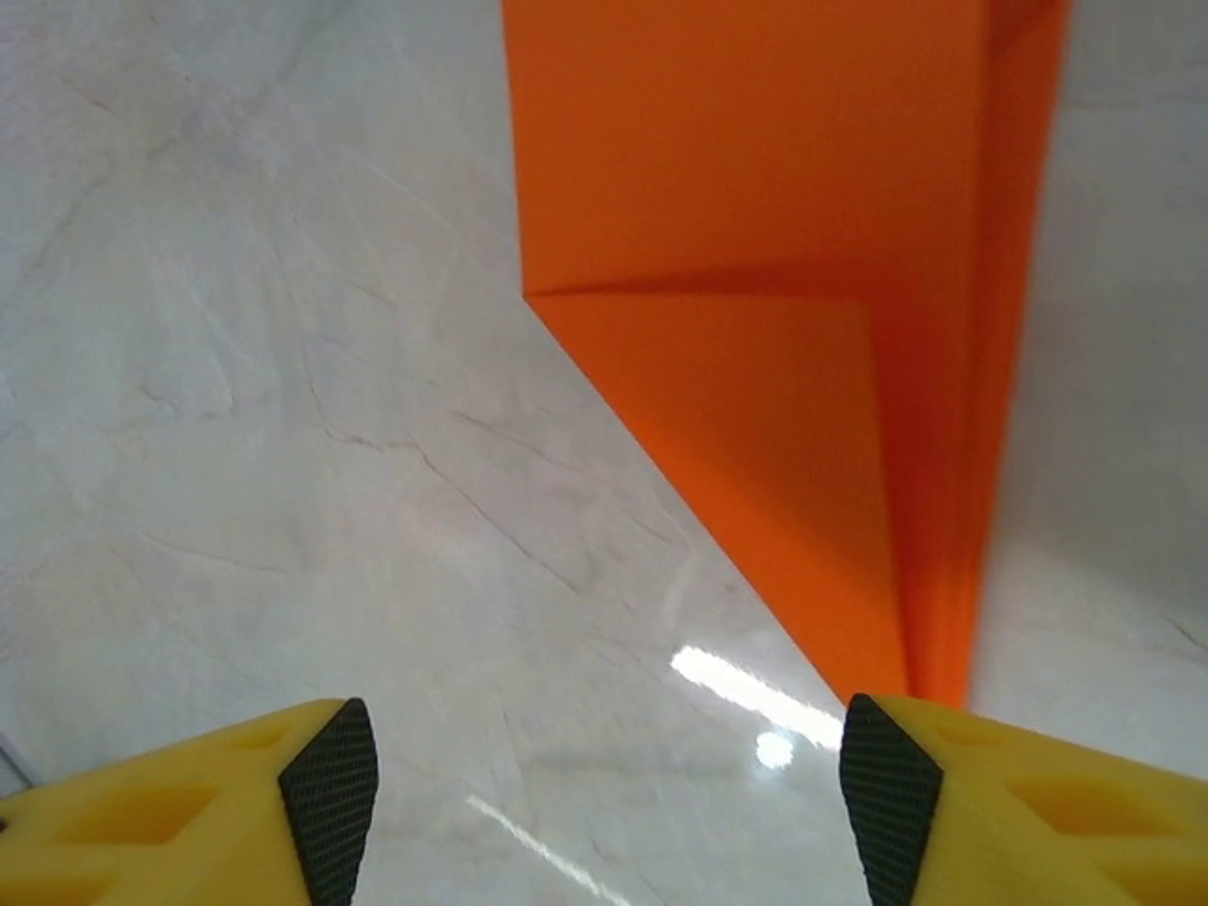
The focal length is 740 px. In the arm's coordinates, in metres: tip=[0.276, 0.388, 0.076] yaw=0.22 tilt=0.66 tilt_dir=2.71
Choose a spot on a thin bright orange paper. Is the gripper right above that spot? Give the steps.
Thin bright orange paper: at (731, 165)
Going straight down, the gripper lands at: (770, 614)
Gap right in the image ~ -0.005 m
Gap up in the image ~ 0.085 m
Image right, in the arm's axes = (cos(yaw), sin(yaw)) = (cos(0.22), sin(0.22)) = (0.976, 0.218)
Image up, in the arm's axes = (-sin(yaw), cos(yaw)) = (-0.218, 0.976)
Move = gap right * image right + gap up * image up = -0.005 * (0.976, 0.218) + 0.085 * (-0.218, 0.976) = (-0.023, 0.082) m
Target = tip + move = (0.276, 0.388) + (-0.023, 0.082) = (0.253, 0.470) m
Distance to move = sqrt((-0.023)**2 + 0.082**2) = 0.085 m
Lined up (within 0.02 m)? 0.085 >= 0.02, so no
